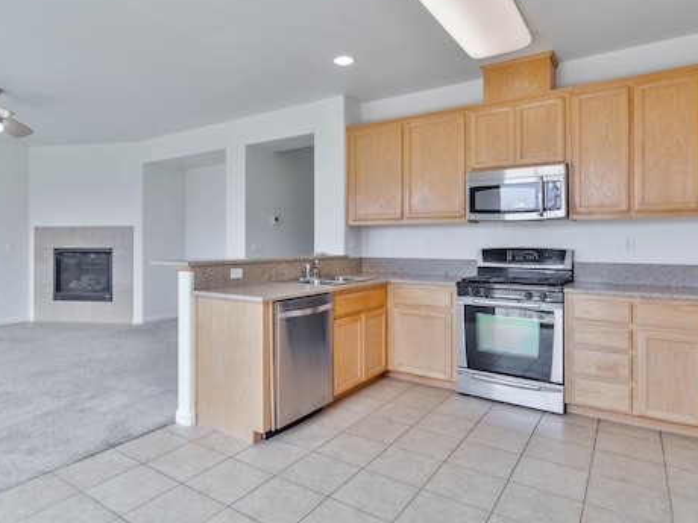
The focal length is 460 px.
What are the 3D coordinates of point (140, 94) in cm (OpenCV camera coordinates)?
(-210, -168, 442)

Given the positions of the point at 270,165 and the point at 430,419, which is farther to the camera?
the point at 270,165

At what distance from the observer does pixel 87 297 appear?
667 cm

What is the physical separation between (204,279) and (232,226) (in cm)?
242

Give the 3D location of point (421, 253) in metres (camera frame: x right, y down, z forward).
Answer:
(0.70, -0.08, 4.56)

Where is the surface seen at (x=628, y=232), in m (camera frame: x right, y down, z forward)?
(2.13, -0.23, 3.63)

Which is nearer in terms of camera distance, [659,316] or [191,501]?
[191,501]

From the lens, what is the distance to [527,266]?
3.93 meters

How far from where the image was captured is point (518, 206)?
3.60 metres

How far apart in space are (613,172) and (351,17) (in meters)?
2.14

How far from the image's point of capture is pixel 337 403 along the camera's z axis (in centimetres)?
348

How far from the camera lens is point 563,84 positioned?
12.5 feet

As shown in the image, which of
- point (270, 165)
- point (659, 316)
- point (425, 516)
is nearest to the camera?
point (425, 516)

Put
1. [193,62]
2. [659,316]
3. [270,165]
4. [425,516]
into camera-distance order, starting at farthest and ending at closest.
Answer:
[270,165] → [193,62] → [659,316] → [425,516]

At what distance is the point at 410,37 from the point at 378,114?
1.47 metres

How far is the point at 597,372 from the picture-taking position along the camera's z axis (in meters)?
3.23

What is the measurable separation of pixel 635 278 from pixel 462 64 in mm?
2152

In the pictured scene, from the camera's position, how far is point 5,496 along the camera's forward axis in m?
2.13

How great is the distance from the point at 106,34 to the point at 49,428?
2712mm

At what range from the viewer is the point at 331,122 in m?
4.60

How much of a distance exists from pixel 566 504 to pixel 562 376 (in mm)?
1243

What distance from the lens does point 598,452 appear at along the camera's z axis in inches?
109
